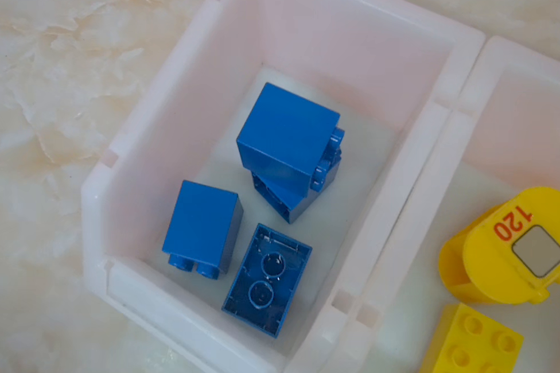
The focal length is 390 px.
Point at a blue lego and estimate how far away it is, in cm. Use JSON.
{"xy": [266, 282], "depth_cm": 20.3}
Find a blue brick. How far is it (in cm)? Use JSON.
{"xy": [290, 138], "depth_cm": 17.7}
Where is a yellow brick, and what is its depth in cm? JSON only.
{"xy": [473, 351], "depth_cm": 18.7}
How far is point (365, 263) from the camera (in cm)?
14.8
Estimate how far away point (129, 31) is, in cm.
27.9
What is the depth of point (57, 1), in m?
0.292
